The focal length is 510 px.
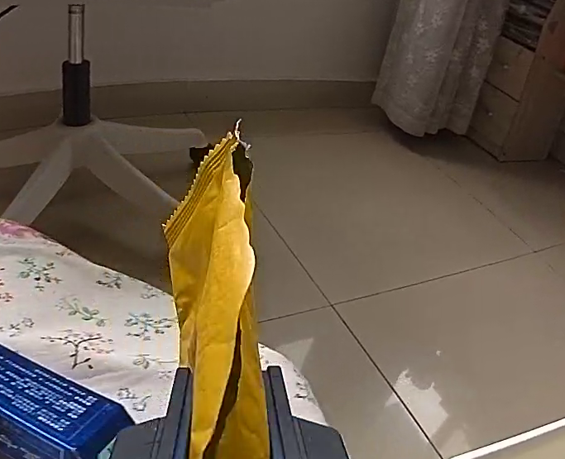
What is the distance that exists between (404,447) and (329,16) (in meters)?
1.175

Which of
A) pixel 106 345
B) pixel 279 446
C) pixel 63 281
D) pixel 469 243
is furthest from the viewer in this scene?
pixel 469 243

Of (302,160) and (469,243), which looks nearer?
(469,243)

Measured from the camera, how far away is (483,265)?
1.018m

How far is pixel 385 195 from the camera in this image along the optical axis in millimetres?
1171

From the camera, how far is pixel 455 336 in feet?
2.717

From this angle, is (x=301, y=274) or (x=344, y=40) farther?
(x=344, y=40)

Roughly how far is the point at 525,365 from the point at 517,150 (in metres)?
0.931

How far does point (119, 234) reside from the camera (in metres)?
0.863

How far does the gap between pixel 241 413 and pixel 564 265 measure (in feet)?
3.988

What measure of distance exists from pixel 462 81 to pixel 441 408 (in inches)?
39.56

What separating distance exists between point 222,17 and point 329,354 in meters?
0.926

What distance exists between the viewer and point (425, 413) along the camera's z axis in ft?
2.245

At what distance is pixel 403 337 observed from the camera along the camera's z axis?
80.1 cm

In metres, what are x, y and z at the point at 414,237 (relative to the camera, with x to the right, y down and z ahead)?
(0.279, 0.015, 1.051)

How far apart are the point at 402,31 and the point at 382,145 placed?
330 mm

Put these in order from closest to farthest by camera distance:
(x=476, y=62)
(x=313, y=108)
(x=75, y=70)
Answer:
(x=75, y=70) < (x=476, y=62) < (x=313, y=108)

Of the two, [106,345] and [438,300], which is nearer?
[106,345]

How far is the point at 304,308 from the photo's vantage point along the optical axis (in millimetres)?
817

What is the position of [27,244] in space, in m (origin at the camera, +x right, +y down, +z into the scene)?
(-0.235, 0.012, 0.431)

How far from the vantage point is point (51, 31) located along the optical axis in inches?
41.90

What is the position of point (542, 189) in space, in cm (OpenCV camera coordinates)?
(79.9, -13.0, 141.9)

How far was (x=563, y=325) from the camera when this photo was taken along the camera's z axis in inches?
35.77
